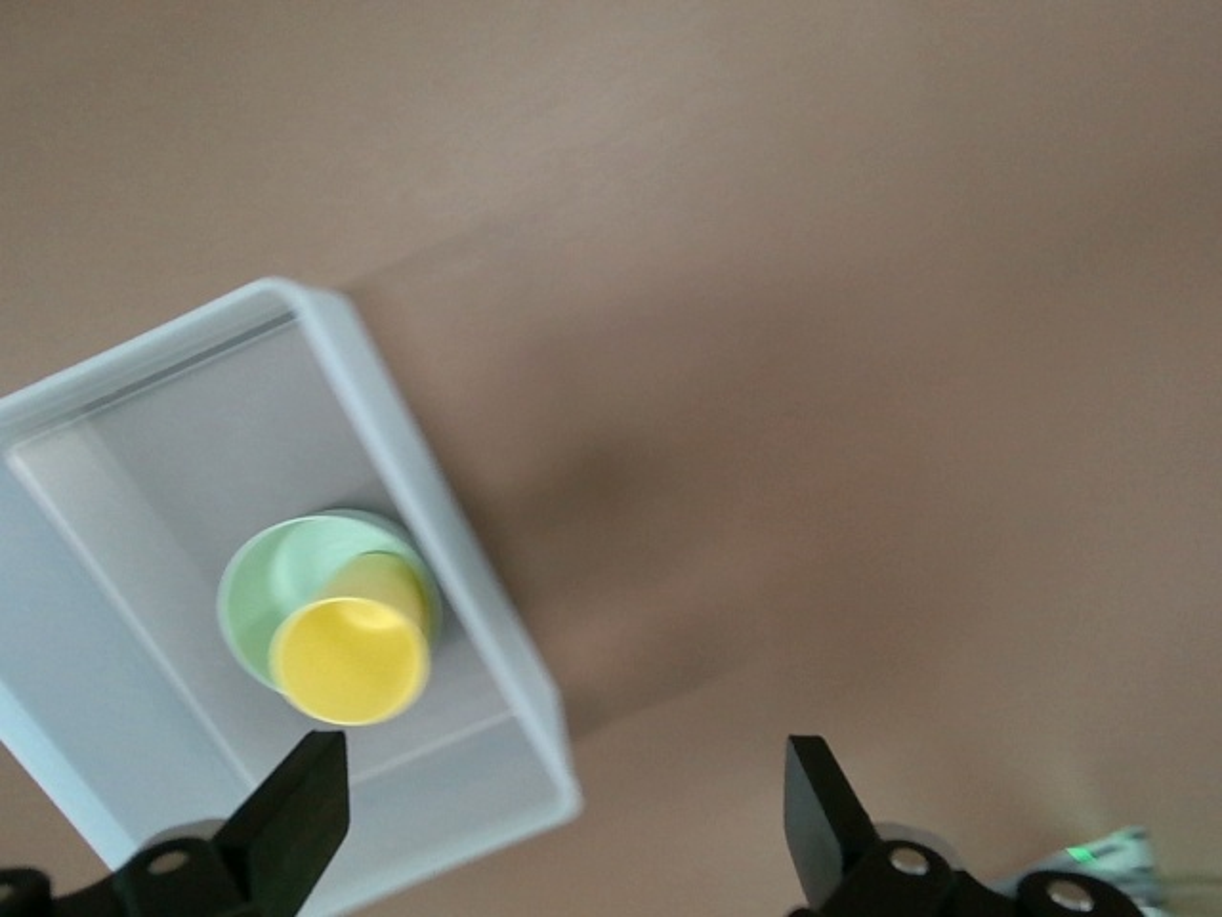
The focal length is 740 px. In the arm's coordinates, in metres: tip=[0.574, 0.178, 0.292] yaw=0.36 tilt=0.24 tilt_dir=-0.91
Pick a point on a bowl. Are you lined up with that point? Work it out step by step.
Bowl: at (258, 585)
Where the gripper would land: (562, 418)
Gap right in the picture ≈ -0.188 m
Gap up in the picture ≈ -0.091 m
Picture right, in the arm's axes = (cos(yaw), sin(yaw)) = (cos(0.36), sin(0.36)) = (0.936, 0.352)
Picture up, in the arm's axes = (-sin(yaw), cos(yaw)) = (-0.352, 0.936)
Move = gap right · picture right + gap up · picture up = -0.188 · (0.936, 0.352) + (-0.091) · (-0.352, 0.936) = (-0.144, -0.151) m
Goal = tip + move = (0.574, 0.178) + (-0.144, -0.151) = (0.430, 0.027) m
Distance to move = √((-0.144)² + (-0.151)²) = 0.209 m
Lined up (within 0.02 m)? 0.209 ≥ 0.02, so no
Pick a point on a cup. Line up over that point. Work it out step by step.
Cup: at (350, 661)
Where the gripper would land: (562, 418)
Gap right in the picture ≈ -0.123 m
Gap up in the picture ≈ -0.115 m
Picture right, in the arm's axes = (cos(yaw), sin(yaw)) = (cos(0.36), sin(0.36)) = (0.936, 0.352)
Picture up, in the arm's axes = (-sin(yaw), cos(yaw)) = (-0.352, 0.936)
Move = gap right · picture right + gap up · picture up = -0.123 · (0.936, 0.352) + (-0.115) · (-0.352, 0.936) = (-0.075, -0.151) m
Goal = tip + move = (0.574, 0.178) + (-0.075, -0.151) = (0.499, 0.027) m
Distance to move = √((-0.075)² + (-0.151)²) = 0.169 m
Already lined up (within 0.02 m)? 0.169 ≥ 0.02, so no
